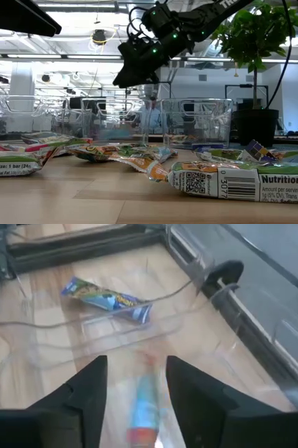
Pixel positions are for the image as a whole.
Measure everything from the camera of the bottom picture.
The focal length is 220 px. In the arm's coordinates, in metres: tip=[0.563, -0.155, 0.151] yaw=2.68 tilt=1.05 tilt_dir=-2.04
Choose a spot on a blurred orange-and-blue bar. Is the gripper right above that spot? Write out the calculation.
Blurred orange-and-blue bar: at (143, 407)
Spot straight below the gripper: (126, 441)
Gap right in the image ≈ 0.020 m
Gap up in the image ≈ 0.034 m
Image right, in the arm's axes = (cos(yaw), sin(yaw)) = (cos(2.68), sin(2.68)) = (-0.895, 0.445)
Image up, in the arm's axes = (-sin(yaw), cos(yaw)) = (-0.445, -0.895)
Move = gap right * image right + gap up * image up = 0.020 * (-0.895, 0.445) + 0.034 * (-0.445, -0.895) = (-0.033, -0.022) m
New position = tip + move = (0.563, -0.155) + (-0.033, -0.022) = (0.530, -0.177) m
Distance to move = sqrt((-0.033)^2 + (-0.022)^2) = 0.040 m
Lined up (within 0.02 m)? 0.040 >= 0.02, so no
